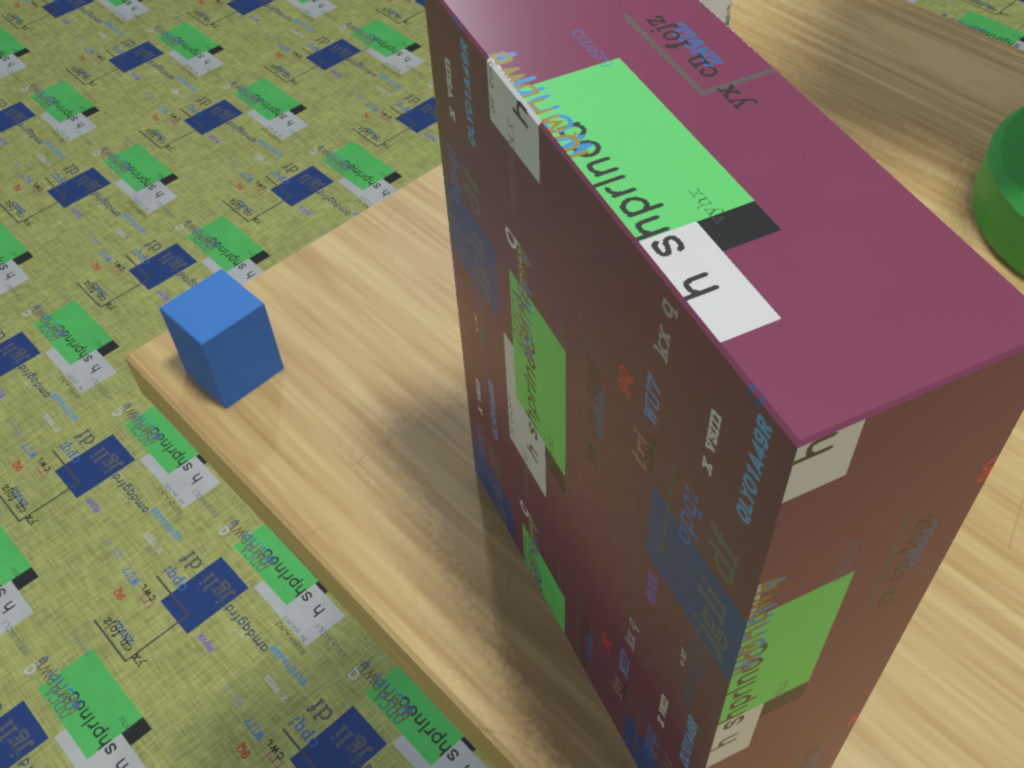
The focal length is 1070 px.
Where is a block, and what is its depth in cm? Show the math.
Position in the image: (223, 337)
Edge pixels: (193, 287), (256, 387)
Size in pixels = √((256 - 193)² + (387 - 287)²) = 118 px
True size ≈ 5.1 cm
Distance = focal length × true size / size in pixels = 1070 × 5.1 / 118 = 46.2 cm
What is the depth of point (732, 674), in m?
0.247
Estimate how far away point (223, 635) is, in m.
1.359
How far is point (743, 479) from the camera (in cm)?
20.3
